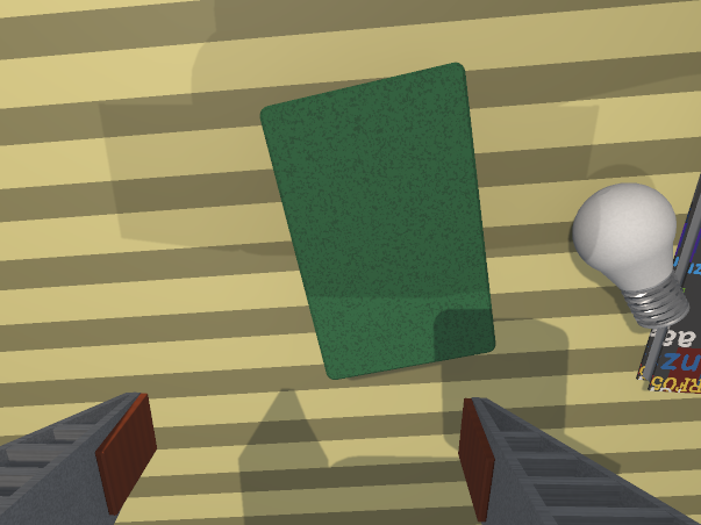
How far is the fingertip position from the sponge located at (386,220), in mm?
71 mm.
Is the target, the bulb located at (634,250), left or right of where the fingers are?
Right.
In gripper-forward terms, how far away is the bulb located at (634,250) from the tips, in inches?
2.4 in.
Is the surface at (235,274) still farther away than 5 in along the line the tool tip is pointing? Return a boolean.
False
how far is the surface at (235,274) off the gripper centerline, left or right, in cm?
3.5 cm to the left.
